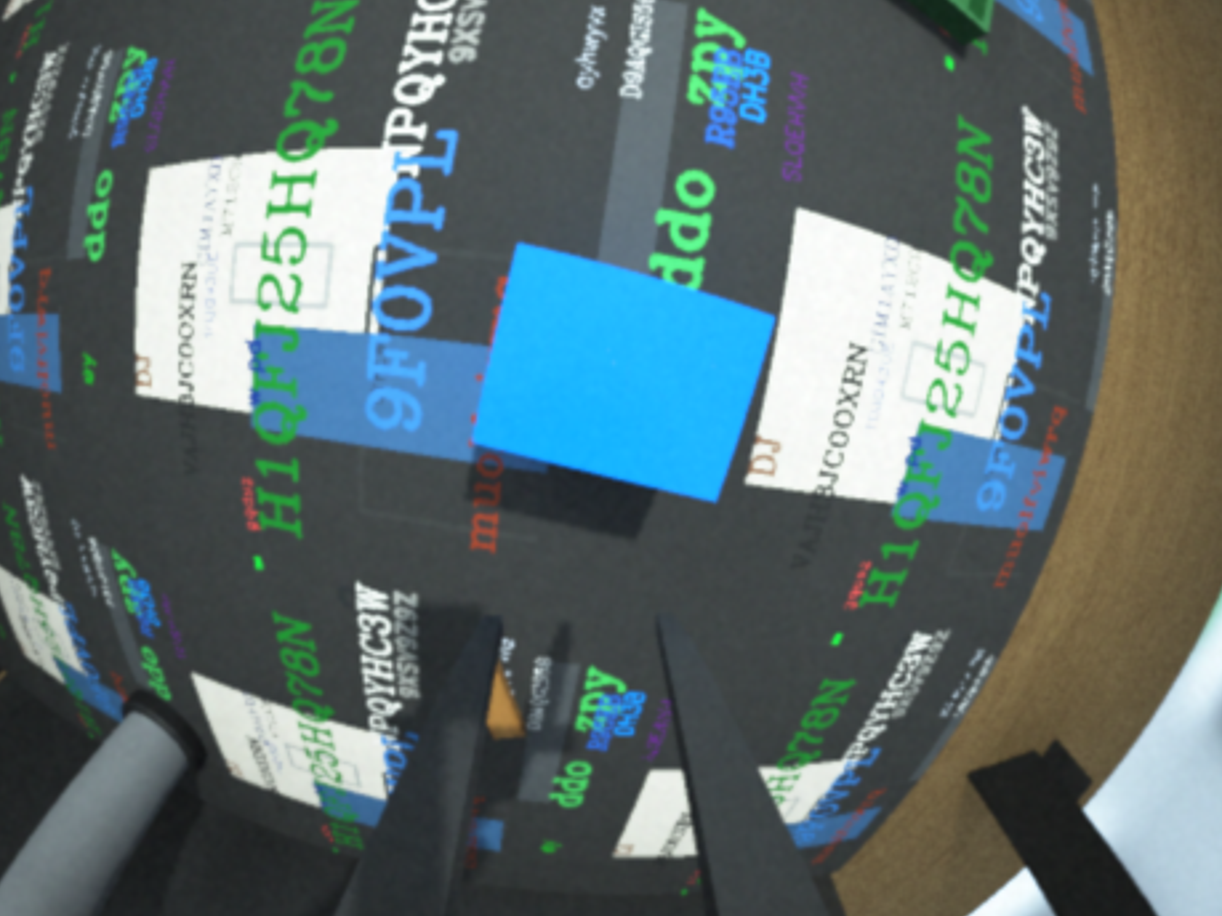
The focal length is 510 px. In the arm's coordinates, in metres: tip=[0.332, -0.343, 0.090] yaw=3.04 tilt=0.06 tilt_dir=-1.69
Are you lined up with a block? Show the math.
Block: pixel (618, 374)
Spot straight below the gripper: (577, 483)
Gap right in the image ≈ 0.012 m
Gap up in the image ≈ 0.059 m
Image right, in the arm's axes = (cos(yaw), sin(yaw)) = (cos(3.04), sin(3.04)) = (-0.995, 0.101)
Image up, in the arm's axes = (-sin(yaw), cos(yaw)) = (-0.101, -0.995)
Move = gap right × image right + gap up × image up = 0.012 × (-0.995, 0.101) + 0.059 × (-0.101, -0.995) = (-0.018, -0.057) m
Target = tip + move = (0.332, -0.343) + (-0.018, -0.057) = (0.314, -0.400) m
Distance to move = √((-0.018)² + (-0.057)²) = 0.060 m
Lined up (within 0.02 m)? 0.060 ≥ 0.02, so no
